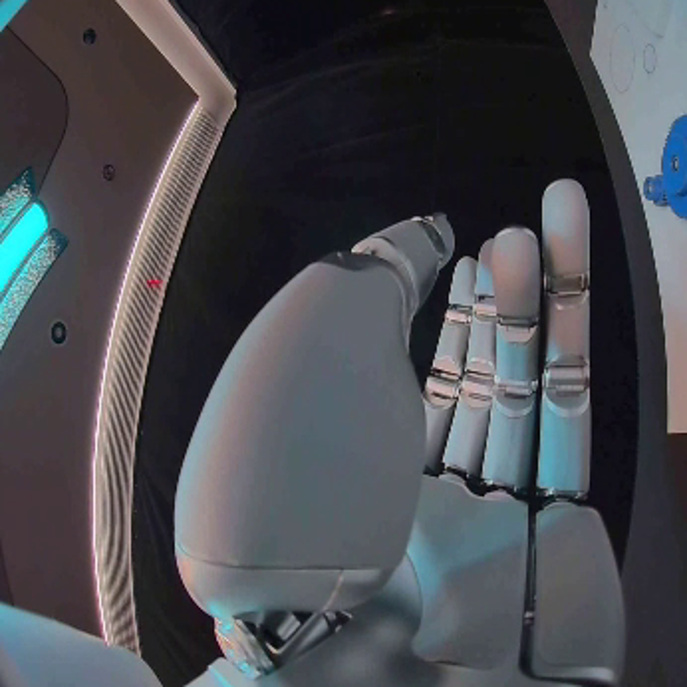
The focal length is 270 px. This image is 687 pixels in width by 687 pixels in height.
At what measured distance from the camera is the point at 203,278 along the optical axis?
1.144 metres

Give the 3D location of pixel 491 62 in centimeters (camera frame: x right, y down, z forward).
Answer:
(49.4, -79.5, 64.4)

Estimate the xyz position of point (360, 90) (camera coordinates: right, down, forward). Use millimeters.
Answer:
(42, -815, 902)

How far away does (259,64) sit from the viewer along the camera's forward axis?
1367 millimetres

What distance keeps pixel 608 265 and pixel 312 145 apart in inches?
40.97

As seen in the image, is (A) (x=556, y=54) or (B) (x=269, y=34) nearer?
(A) (x=556, y=54)

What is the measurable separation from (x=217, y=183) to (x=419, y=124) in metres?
1.079

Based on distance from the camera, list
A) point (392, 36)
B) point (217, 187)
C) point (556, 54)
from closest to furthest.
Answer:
point (556, 54) < point (392, 36) < point (217, 187)

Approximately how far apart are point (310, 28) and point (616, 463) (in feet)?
6.268

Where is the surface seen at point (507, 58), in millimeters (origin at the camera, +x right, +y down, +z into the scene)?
(550, -808, 617)

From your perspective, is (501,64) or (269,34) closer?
(501,64)

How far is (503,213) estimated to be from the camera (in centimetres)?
57.6

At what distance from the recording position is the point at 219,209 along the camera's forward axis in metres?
1.203

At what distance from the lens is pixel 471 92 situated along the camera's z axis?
26.22 inches

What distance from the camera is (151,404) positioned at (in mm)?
1210

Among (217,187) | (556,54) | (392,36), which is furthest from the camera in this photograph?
(217,187)

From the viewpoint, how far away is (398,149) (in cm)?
76.1

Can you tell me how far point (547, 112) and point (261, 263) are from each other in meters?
1.050

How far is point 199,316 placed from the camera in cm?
110.8

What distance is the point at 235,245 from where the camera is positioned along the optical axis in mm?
1067

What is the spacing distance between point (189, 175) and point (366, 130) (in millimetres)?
1177

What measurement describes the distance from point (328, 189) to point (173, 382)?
966mm
